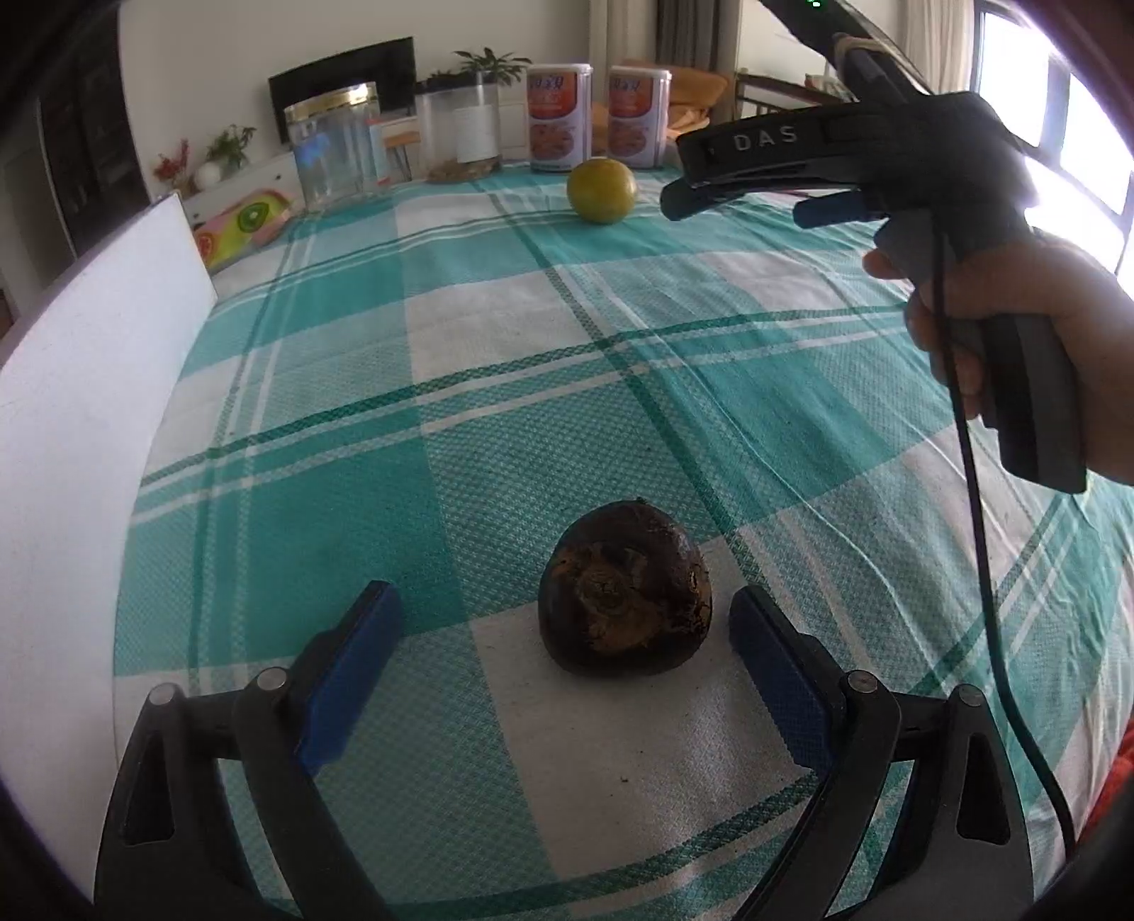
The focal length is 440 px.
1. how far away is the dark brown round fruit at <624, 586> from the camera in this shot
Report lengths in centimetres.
9.1 centimetres.
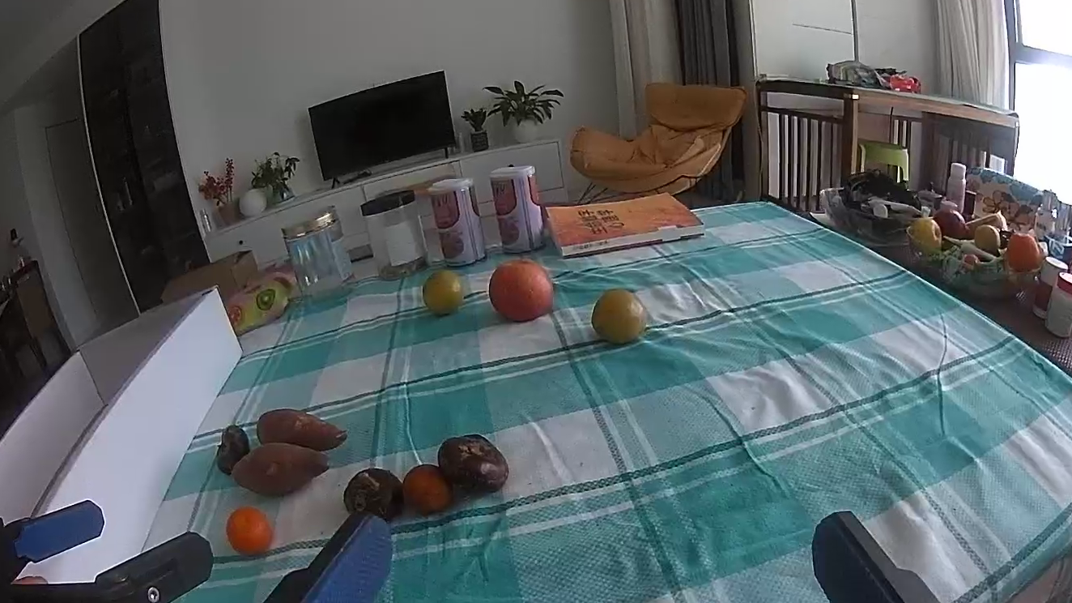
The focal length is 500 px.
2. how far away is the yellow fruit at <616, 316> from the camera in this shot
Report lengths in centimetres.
43.7 centimetres.
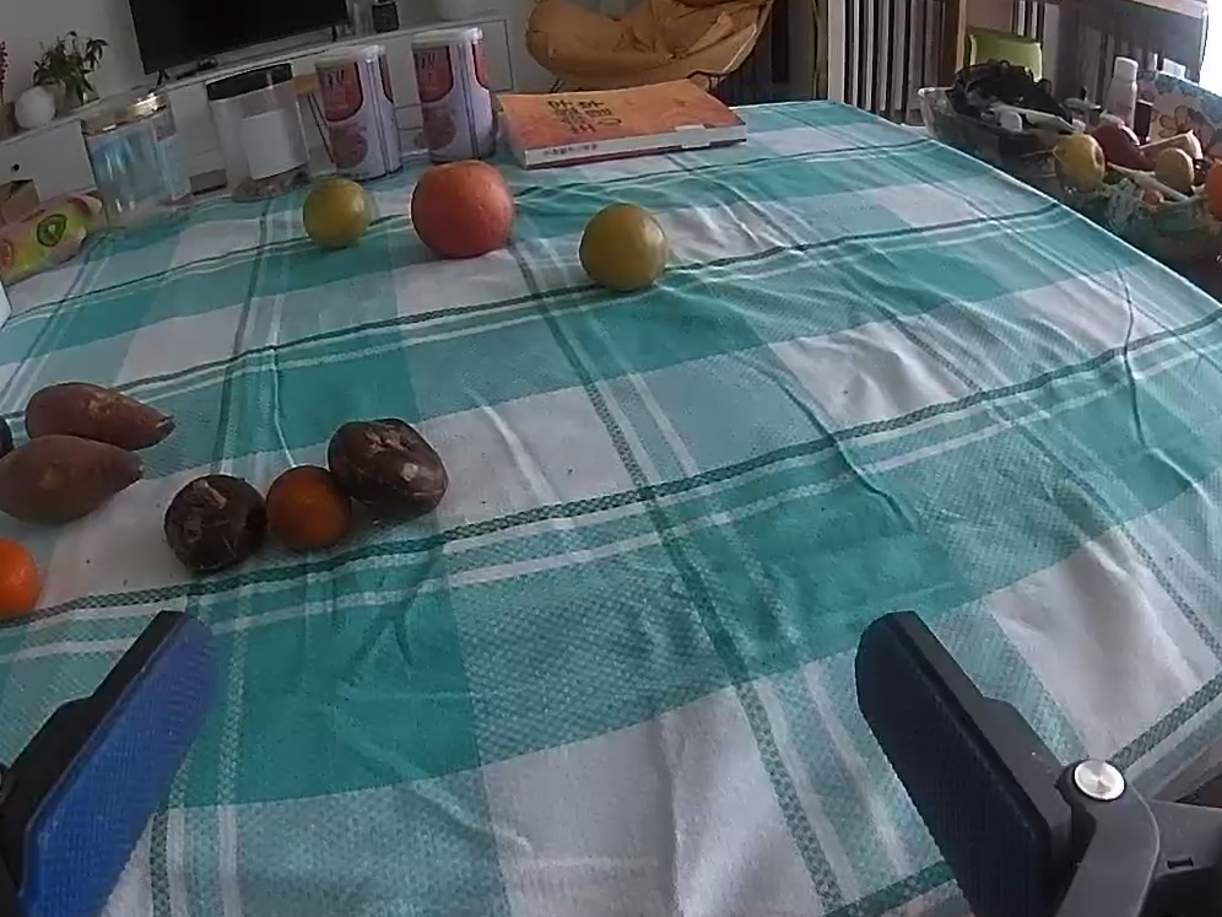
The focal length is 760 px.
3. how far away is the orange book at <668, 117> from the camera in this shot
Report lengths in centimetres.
64.7 centimetres.
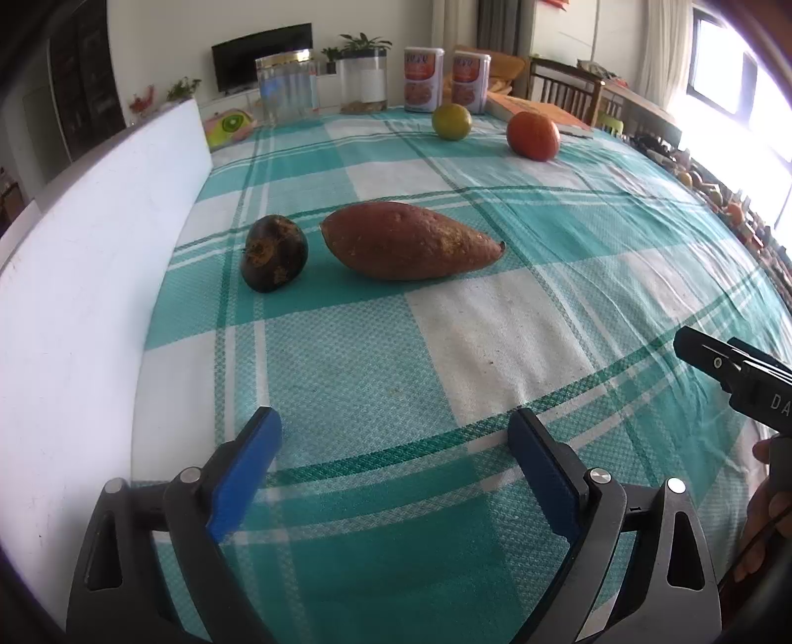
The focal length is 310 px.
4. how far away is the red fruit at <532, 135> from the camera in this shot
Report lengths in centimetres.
26.9 centimetres.
